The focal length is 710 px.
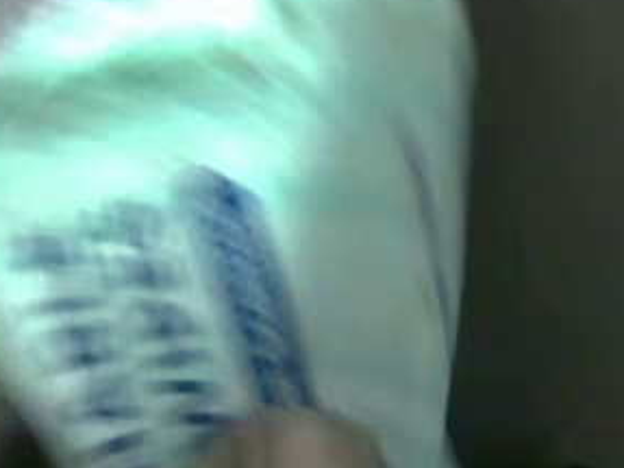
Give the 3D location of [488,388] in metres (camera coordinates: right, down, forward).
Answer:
(0.024, 0.022, 0.100)

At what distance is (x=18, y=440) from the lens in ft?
0.314

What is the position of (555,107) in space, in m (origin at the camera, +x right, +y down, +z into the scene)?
(0.032, -0.017, 0.098)

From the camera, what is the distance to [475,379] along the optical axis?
0.100 metres

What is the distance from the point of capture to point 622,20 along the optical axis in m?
0.097

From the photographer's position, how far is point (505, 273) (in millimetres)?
99

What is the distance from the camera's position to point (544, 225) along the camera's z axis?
9.9cm

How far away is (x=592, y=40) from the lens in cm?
9.7

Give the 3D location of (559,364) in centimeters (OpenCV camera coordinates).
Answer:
(3.4, 1.8, 10.1)

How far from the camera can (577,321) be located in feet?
0.329

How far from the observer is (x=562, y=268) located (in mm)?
100

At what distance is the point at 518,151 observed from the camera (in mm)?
98

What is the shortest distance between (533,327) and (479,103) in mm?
32
